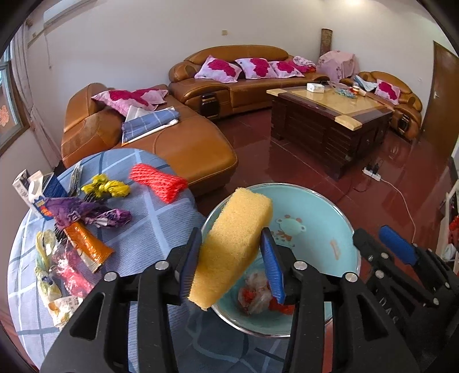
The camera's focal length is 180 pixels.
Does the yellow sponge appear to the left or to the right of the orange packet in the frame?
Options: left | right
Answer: right
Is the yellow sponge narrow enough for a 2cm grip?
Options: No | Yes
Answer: No
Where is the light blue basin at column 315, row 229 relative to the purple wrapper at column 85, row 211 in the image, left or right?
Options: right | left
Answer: right
